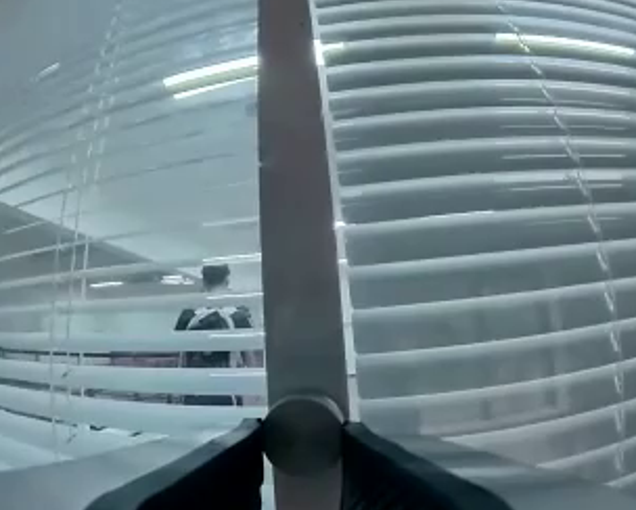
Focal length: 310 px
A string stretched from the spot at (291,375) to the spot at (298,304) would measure 3 centimetres.
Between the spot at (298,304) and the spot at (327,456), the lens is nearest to the spot at (327,456).
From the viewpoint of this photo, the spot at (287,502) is 10 centimetres away.
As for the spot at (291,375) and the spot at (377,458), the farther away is the spot at (291,375).
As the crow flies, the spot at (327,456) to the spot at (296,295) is 6 centimetres.
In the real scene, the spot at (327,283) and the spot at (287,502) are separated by 9 centimetres, point to point.
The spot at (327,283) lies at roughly 12 centimetres from the camera.
